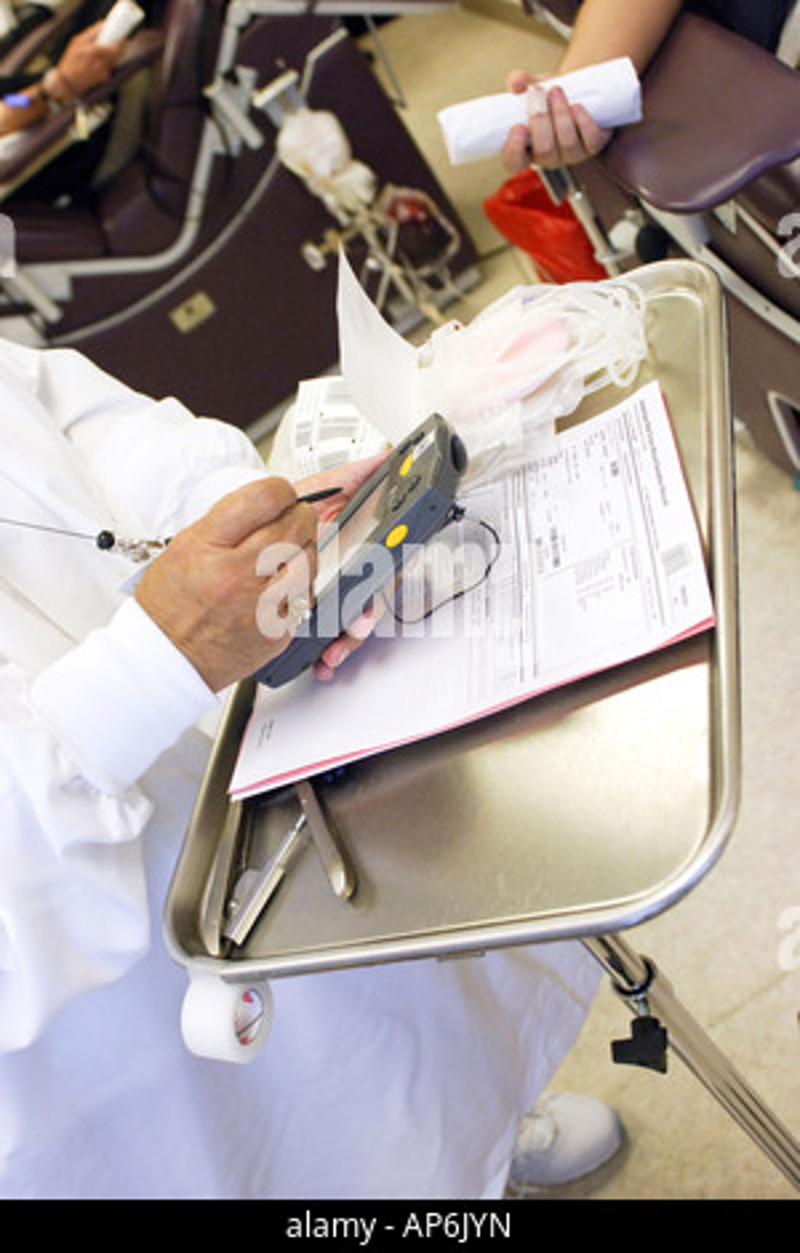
- Range to the paper form at column 521, row 614?
- About 87.3 centimetres.
- Depth of the stainless steel tray at column 524, row 769 from the viewer?
- About 83.6 centimetres.
- What's the distance from my viewpoint to the white cuff at column 121, row 699?
- About 88.4 centimetres.
- 180 centimetres — is the surface at column 14, row 769 closer than that to the camera? Reply YES or NO.
- YES.
- Tell me how far into the scene the handheld barcode scanner at column 377, row 539 sits, measured from the camera.
- About 86.7 centimetres.
- Tell me how far into the scene the surface at column 428, row 702 sits, measured from the camera.
- About 86.8 centimetres.
